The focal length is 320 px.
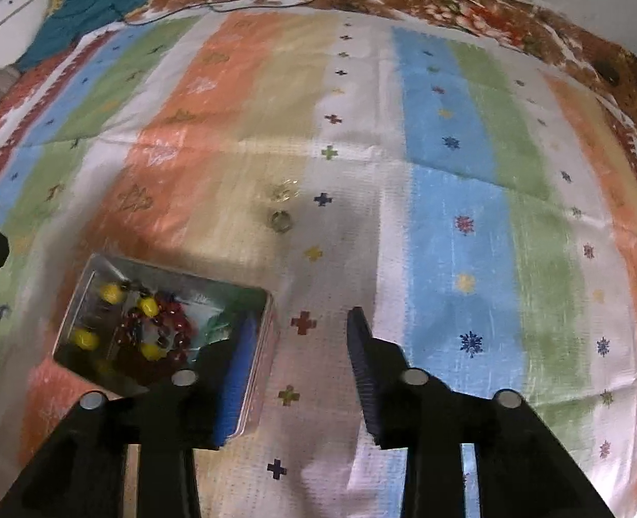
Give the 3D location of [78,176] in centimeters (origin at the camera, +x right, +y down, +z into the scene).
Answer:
(-28.5, -9.5, 28.8)

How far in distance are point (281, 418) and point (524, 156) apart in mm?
404

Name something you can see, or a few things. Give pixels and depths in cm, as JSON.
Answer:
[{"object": "open metal tin", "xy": [182, 278], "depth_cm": 19.3}]

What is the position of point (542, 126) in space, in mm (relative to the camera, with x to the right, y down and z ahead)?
(353, -200, 372)

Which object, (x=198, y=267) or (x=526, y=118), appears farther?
(x=526, y=118)

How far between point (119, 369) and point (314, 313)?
167mm

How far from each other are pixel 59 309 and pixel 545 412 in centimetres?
44.8

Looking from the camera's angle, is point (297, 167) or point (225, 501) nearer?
point (225, 501)

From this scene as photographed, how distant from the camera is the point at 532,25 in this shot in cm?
49.7

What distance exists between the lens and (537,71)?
459 millimetres

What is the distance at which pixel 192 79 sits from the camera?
0.370 metres

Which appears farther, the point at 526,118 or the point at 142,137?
the point at 526,118

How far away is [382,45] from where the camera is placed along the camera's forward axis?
0.428 m

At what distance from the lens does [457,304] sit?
0.816 feet

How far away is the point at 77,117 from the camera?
0.339m

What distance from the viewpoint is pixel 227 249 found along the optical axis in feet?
0.871

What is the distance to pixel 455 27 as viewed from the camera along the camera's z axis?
0.503m

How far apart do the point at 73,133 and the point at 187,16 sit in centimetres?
37.5
